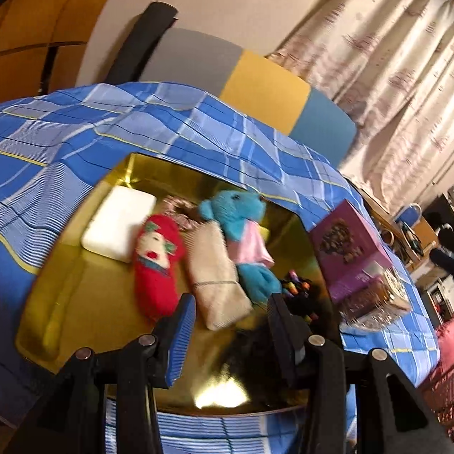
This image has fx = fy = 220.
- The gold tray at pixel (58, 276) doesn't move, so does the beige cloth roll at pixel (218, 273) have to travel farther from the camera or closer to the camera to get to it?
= closer
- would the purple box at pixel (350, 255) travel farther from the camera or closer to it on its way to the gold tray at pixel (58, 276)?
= closer
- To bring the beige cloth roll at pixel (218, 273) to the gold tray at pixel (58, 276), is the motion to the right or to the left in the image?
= left
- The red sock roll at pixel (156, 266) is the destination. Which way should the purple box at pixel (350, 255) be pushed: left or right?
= left
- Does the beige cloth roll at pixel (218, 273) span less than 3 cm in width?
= No.
